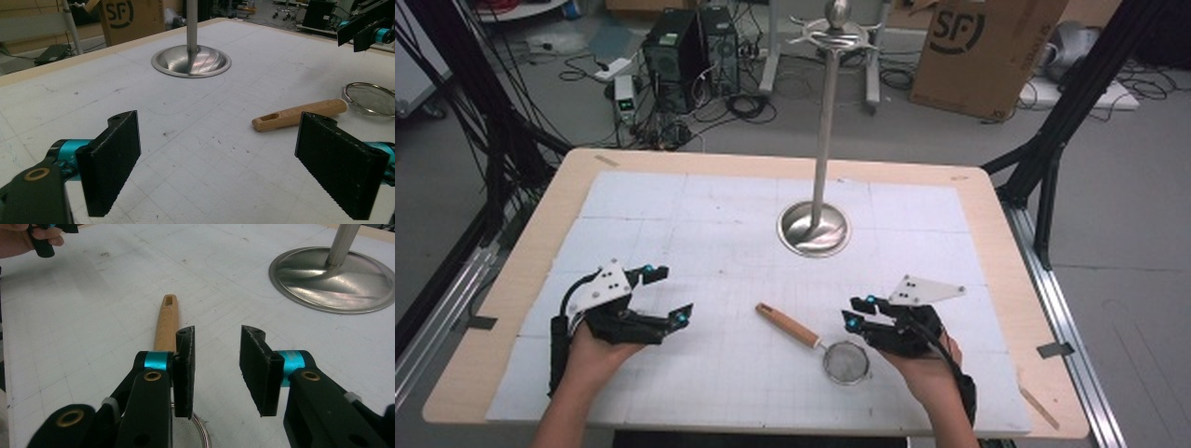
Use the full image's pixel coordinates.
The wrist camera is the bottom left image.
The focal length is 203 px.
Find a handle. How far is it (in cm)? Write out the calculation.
Location: (167, 324)
Opposite edges: (158, 321), (179, 324)
Size in pixels = √((179 − 158)² + (324 − 321)²) = 21 px
Real size ≈ 2.3 cm
Depth = focal length × real size / size in pixels = 203 × 2.3 / 21 = 22.2 cm
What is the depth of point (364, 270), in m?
0.242
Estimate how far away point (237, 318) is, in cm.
22.6
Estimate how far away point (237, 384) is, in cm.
17.4
